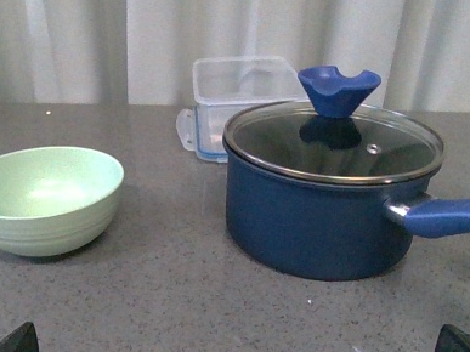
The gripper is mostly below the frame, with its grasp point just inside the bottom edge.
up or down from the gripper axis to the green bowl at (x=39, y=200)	down
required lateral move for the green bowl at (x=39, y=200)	left
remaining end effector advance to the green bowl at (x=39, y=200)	322 mm
